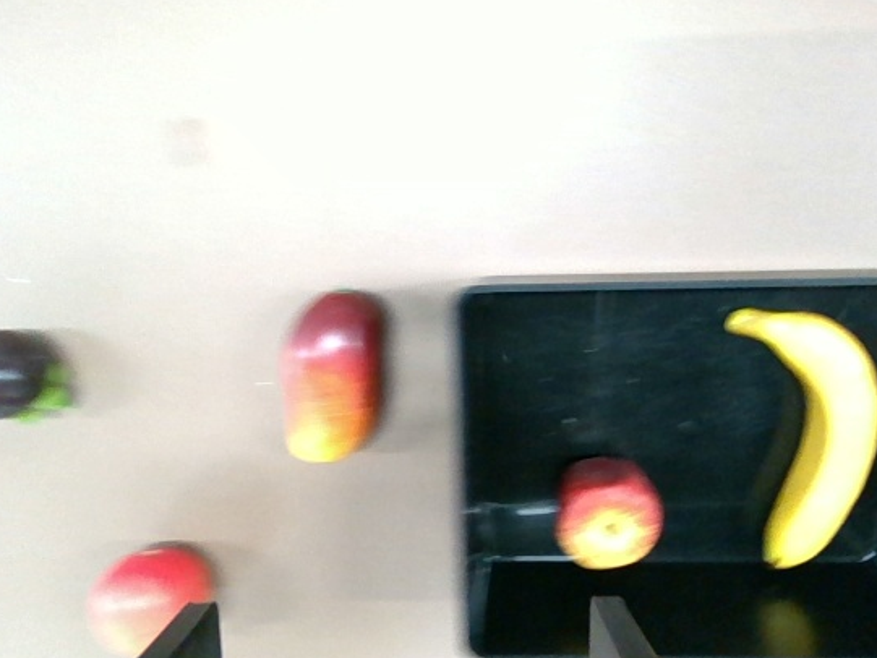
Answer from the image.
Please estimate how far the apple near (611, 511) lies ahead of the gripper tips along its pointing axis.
23.4 centimeters.
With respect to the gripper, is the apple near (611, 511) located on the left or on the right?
Right.
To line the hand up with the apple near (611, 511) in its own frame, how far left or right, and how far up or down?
11.4 centimeters to the right, 4.4 centimeters down.
